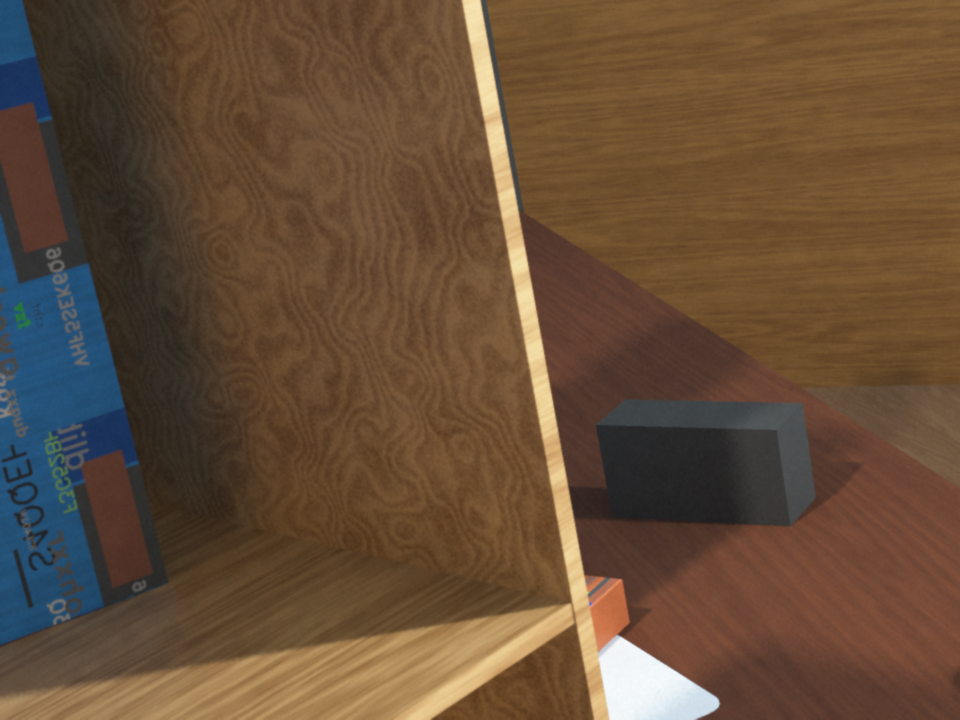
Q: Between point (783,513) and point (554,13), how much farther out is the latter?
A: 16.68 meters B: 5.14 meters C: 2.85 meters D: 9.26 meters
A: C
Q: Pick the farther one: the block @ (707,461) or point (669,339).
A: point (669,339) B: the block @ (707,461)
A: A
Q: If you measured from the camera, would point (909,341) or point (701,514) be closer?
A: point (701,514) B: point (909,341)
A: A
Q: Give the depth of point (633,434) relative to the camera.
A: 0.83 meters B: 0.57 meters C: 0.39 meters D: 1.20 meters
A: D
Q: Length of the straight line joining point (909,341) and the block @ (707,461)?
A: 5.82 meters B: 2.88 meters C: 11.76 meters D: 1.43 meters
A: B
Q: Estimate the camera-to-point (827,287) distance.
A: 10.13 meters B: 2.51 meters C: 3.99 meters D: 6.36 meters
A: C
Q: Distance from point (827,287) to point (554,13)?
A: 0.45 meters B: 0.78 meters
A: B
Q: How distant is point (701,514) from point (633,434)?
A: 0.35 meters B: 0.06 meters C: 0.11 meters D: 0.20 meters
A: B
